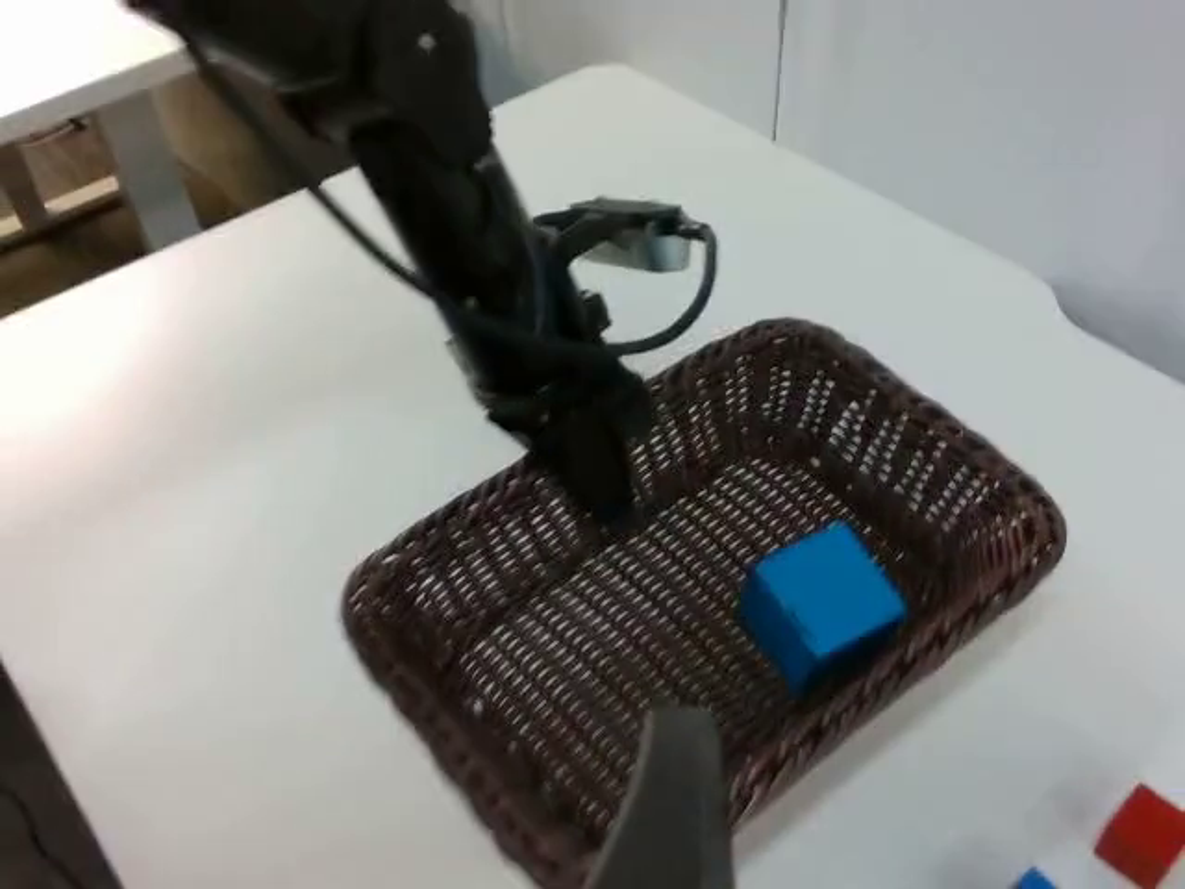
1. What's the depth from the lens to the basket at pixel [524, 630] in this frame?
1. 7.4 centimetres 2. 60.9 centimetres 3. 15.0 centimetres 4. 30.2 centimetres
2
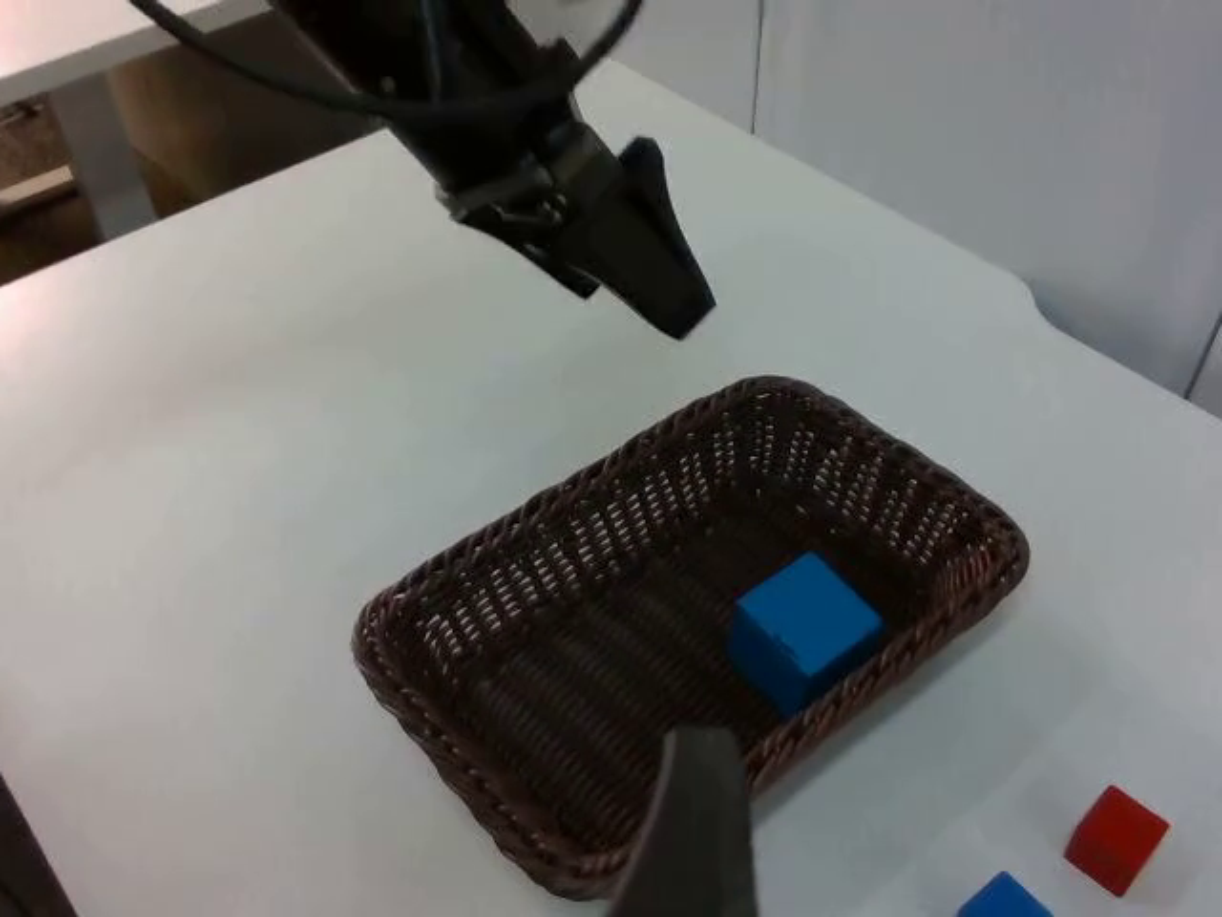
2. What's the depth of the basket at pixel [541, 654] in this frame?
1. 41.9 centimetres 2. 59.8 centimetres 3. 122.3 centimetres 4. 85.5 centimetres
2
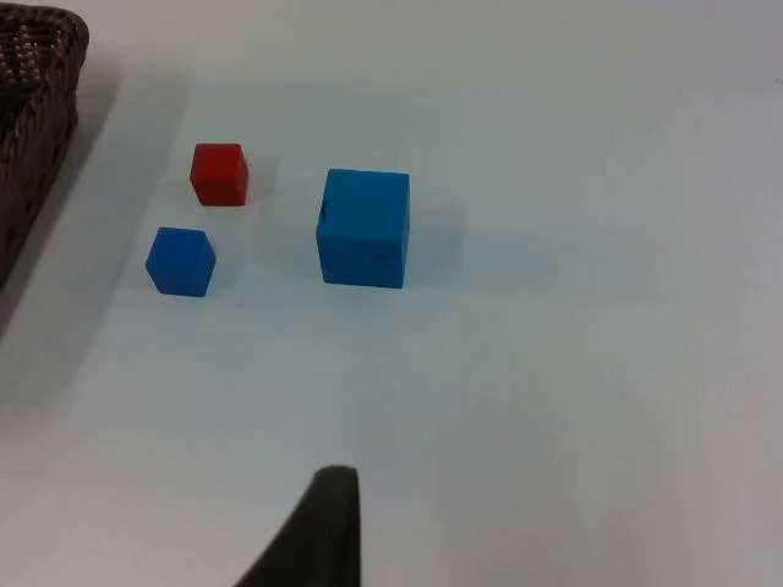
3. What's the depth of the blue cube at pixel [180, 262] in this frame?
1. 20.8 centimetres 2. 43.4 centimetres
2
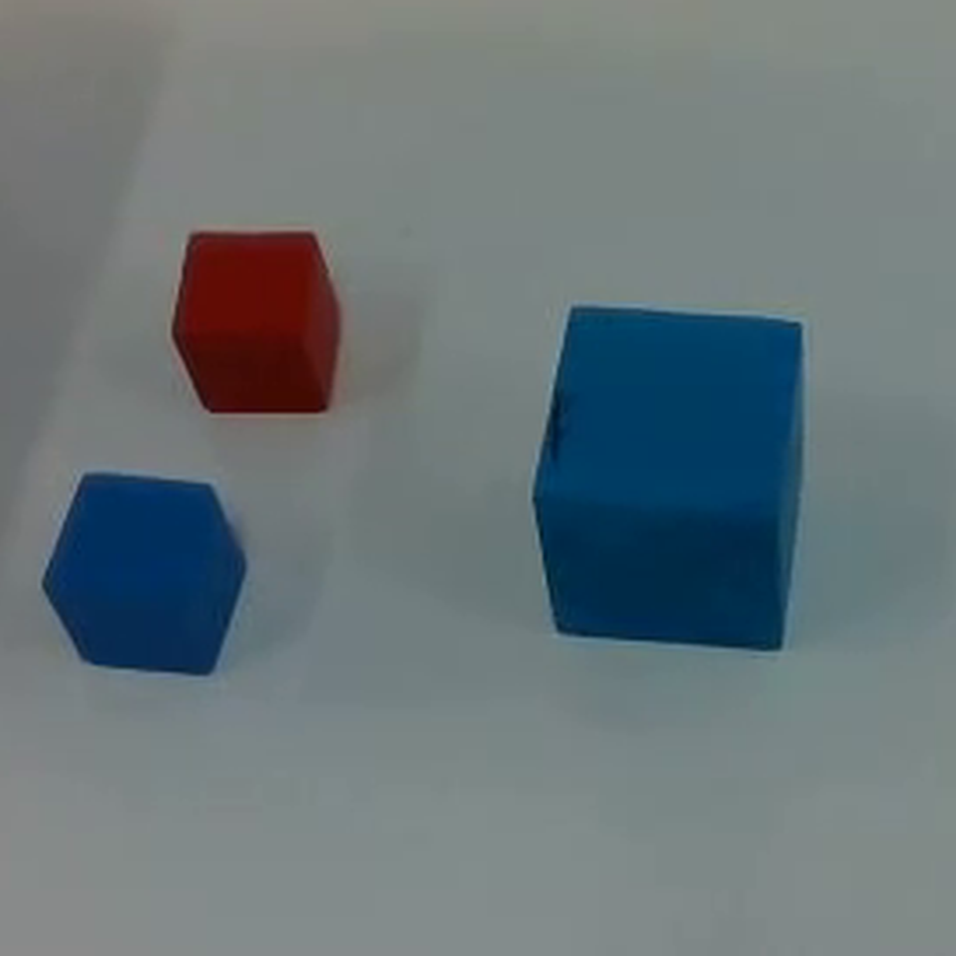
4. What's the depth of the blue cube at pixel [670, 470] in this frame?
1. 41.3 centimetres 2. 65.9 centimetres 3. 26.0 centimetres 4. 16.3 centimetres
1
